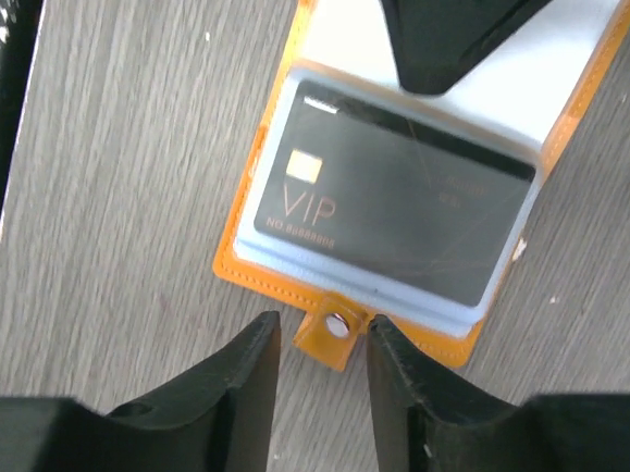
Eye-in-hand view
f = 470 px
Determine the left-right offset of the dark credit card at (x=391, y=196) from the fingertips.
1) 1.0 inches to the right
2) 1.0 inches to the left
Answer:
1)
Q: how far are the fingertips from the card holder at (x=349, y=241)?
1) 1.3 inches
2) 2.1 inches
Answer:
1)
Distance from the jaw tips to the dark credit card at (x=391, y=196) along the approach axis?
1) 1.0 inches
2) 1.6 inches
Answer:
2)
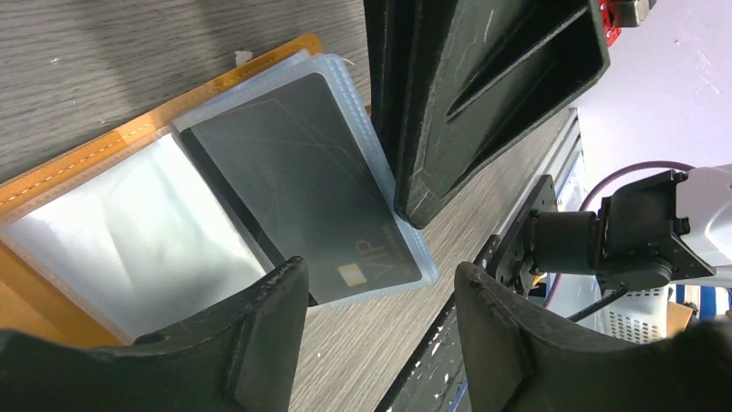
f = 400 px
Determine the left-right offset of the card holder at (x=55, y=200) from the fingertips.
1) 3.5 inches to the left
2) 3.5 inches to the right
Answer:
1)
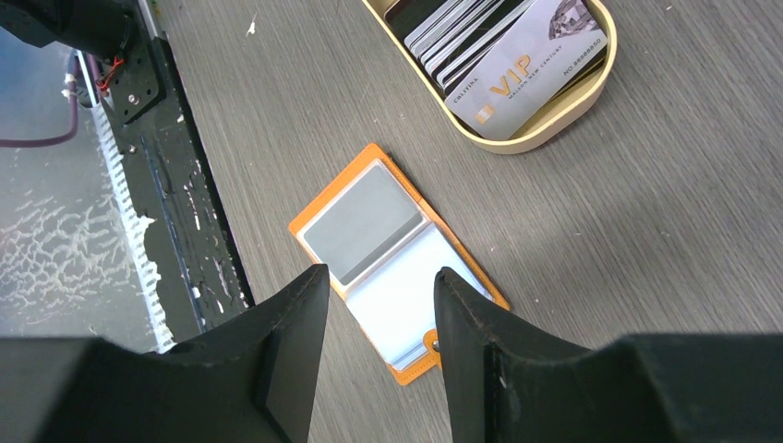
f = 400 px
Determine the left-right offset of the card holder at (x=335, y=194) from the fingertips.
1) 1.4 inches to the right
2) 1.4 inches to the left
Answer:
2)
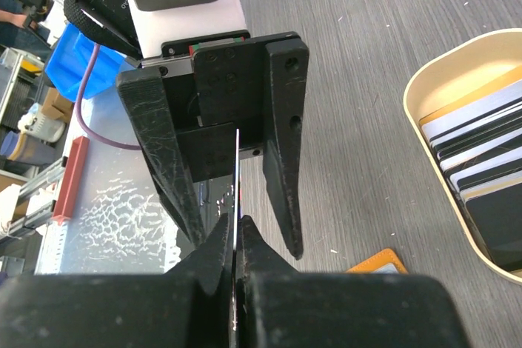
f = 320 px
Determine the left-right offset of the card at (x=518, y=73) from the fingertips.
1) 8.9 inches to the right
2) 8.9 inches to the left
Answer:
1)
